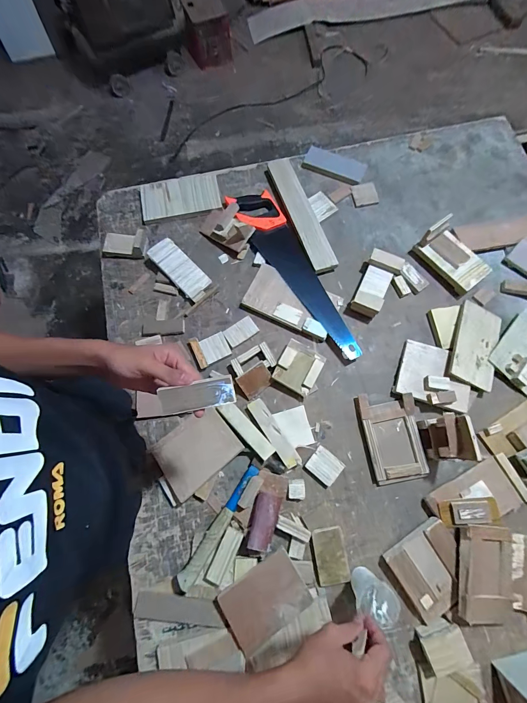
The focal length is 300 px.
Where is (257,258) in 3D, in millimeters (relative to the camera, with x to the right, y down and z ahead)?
(-17, -240, 778)

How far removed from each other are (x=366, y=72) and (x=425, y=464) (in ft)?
8.624

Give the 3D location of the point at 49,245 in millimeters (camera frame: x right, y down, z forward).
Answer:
(-1355, -668, 1917)

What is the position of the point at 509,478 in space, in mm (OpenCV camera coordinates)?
(490, 252, 602)

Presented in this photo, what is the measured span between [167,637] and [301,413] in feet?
1.599

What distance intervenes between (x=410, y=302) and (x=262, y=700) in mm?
744

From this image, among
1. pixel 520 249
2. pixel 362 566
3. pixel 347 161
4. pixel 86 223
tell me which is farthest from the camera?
pixel 86 223

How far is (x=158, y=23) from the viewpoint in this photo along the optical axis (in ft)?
6.445

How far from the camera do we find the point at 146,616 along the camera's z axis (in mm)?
577

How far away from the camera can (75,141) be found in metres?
2.153

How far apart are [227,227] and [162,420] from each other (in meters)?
0.493

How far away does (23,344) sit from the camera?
0.376 m

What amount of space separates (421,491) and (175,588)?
53.1 cm

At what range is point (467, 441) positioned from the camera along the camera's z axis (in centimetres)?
55.1

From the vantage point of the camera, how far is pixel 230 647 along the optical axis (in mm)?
534

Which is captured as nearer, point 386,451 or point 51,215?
point 386,451

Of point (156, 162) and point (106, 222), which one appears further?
point (156, 162)

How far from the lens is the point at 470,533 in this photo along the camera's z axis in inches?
22.19

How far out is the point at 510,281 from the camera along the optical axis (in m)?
0.748

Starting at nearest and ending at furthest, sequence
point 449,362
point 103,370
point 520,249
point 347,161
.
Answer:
point 103,370, point 449,362, point 520,249, point 347,161

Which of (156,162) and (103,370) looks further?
(156,162)

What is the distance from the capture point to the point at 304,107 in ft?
6.898

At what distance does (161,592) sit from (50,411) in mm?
480
